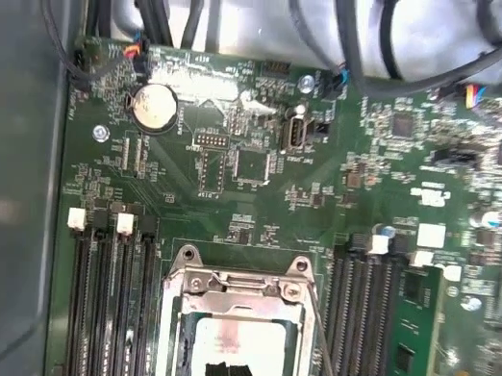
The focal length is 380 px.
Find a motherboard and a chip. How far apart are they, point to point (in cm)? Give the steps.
Motherboard: at (248, 202), depth ≈ 18.7 cm
Chip: at (402, 120), depth ≈ 19.1 cm
Offset across the image ≈ 8.9 cm
Depth offset = 19.1 - 18.7 = 0.4 cm
Straight-line distance = sqrt(offset across the image^2 + depth offset^2) = sqrt(8.9^2 + 0.4^2) = 8.9 cm
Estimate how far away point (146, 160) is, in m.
0.182
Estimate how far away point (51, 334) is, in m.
0.181
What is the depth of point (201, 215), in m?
0.186
